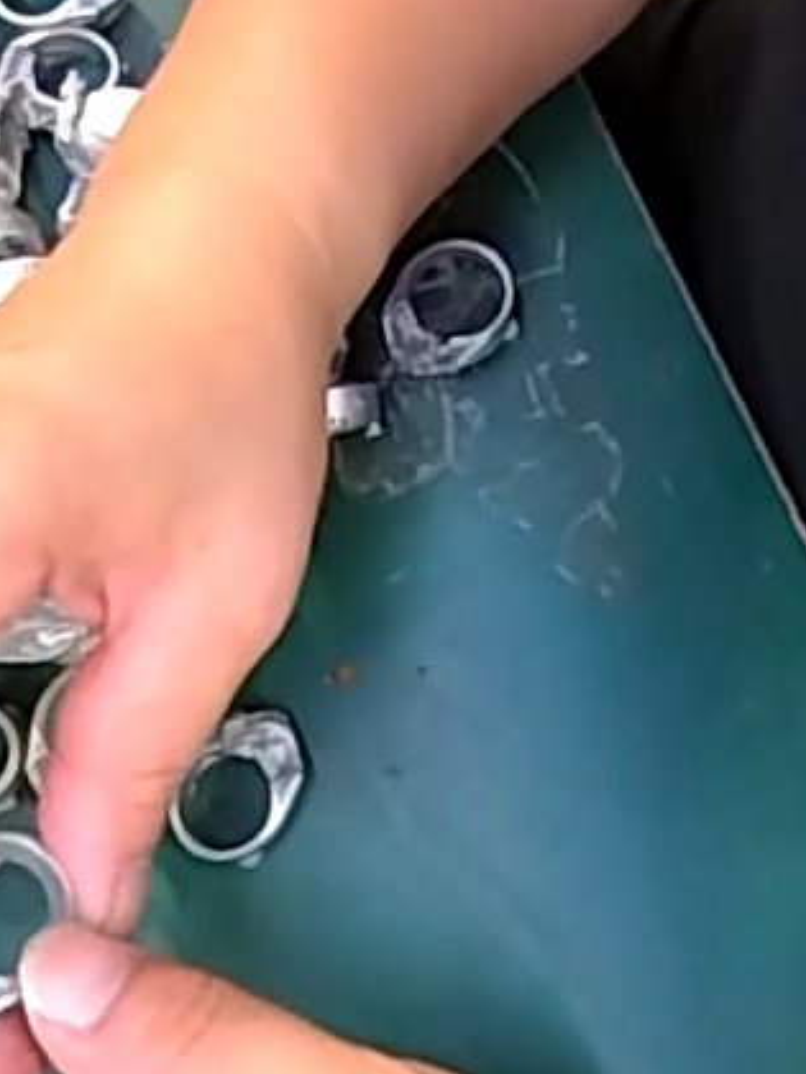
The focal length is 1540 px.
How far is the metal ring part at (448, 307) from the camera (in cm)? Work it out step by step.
Edge pixels: (450, 237), (450, 377)
Physical span: about 2.9 cm
Span in pixels = 377 - 237 = 140 px
Depth = focal length * physical span / span in pixels = 1540 * 2.9 / 140 = 31.9 cm
